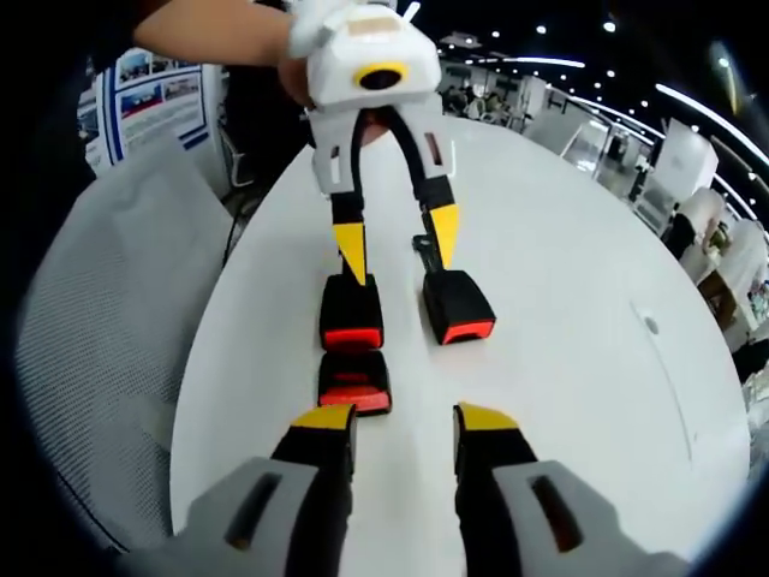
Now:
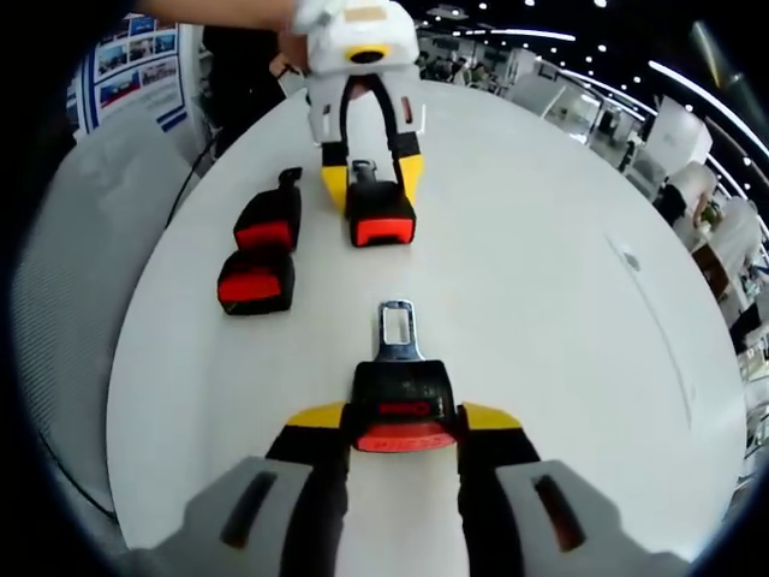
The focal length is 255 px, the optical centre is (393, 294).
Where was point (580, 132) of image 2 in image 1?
[590, 160]
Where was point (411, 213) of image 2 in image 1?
[488, 315]
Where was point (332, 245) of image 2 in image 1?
[412, 340]
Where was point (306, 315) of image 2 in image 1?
[401, 414]
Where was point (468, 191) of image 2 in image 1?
[518, 270]
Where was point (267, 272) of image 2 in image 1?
[366, 381]
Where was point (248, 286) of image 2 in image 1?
[351, 398]
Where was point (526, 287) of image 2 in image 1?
[570, 371]
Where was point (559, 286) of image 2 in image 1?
[593, 364]
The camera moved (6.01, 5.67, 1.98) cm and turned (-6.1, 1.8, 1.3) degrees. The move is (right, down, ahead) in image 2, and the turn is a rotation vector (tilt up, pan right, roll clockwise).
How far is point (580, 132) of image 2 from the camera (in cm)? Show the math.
Same point in image 1: (590, 160)
Lens distortion: too large to triangulate
Depth ≈ 333.3 cm
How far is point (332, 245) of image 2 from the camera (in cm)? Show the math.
Same point in image 1: (412, 340)
Lens distortion: small
Without the rotation = (412, 340) rotated by (6.1, -1.8, -1.3) degrees = (404, 312)
Disparity in x = 404 - 332 = 72 px
Pixels from centre = 404 - 393 = 11 px
Depth = (focal length · move right - pixels from centre · move ahead) / disparity = (255 · 6.01 - 11 · 1.98) / 72 = (1532.55 - 21.78) / 72 = 1510.77 / 72 = 21.0 cm
